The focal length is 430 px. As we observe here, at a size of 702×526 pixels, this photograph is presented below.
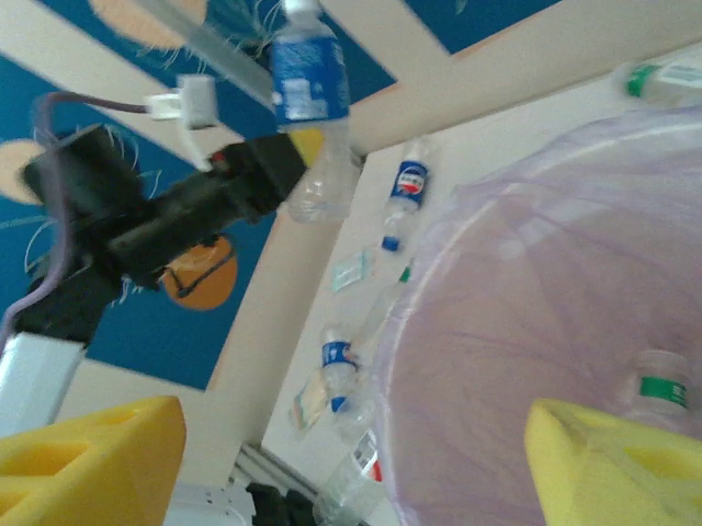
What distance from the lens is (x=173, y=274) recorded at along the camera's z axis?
831mm

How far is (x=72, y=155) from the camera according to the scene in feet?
1.02

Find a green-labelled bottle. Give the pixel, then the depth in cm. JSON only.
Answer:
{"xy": [658, 388], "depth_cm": 38.2}

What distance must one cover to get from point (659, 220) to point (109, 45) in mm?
891

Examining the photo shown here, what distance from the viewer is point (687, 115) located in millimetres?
196

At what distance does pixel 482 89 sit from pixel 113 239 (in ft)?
2.19

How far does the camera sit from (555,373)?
376 millimetres

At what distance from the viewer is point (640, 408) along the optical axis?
1.269 feet

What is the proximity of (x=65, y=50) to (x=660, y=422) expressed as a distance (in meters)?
0.98

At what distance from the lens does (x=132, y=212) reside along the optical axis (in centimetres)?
35.3

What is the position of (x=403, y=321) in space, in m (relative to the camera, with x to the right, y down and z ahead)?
(0.037, 0.040, 0.294)

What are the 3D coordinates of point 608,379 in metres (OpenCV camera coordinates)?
(0.246, 0.111, 0.404)

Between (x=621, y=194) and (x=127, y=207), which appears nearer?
(x=621, y=194)

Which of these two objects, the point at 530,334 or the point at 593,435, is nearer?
the point at 593,435

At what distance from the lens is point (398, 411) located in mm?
276

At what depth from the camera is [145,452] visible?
0.08 m

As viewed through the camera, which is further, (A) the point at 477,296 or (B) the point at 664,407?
(B) the point at 664,407

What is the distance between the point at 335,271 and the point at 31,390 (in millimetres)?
630
